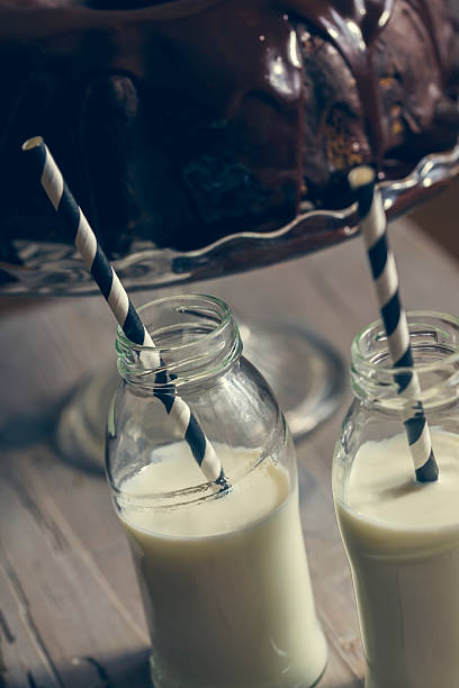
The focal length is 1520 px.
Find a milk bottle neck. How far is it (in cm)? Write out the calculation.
Pixel: (180, 344)
Edges: (119, 371), (233, 320)
Size in pixels = √((233 − 119)² + (371 − 320)²) = 125 px
Actual size ≈ 4.1 cm
Depth = focal length × actual size ÷ size in pixels = 1520 × 4.1 ÷ 125 = 49.9 cm
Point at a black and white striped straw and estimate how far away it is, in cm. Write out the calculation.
Pixel: (120, 305)
Edges: (29, 139), (225, 487)
Size in pixels = √((225 − 29)² + (487 − 139)²) = 399 px
Actual size ≈ 12.7 cm
Depth = focal length × actual size ÷ size in pixels = 1520 × 12.7 ÷ 399 = 48.4 cm
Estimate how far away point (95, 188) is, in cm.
58.8
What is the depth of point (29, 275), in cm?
62.4
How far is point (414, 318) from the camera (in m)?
0.503
